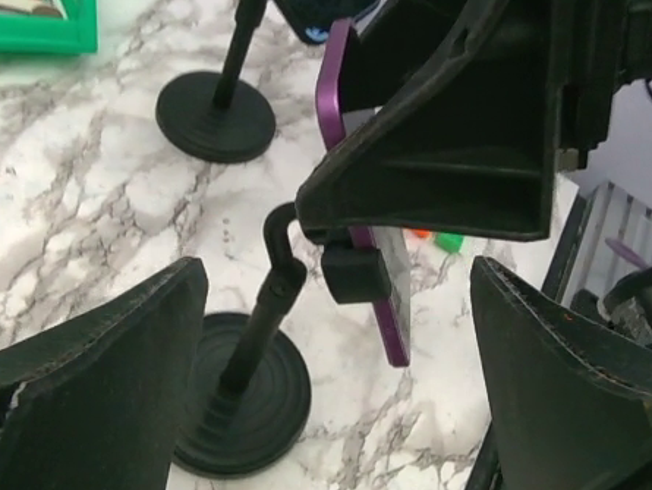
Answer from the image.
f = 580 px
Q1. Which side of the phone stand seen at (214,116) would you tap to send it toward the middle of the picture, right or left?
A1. left

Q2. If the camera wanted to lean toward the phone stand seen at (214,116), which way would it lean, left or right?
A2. left

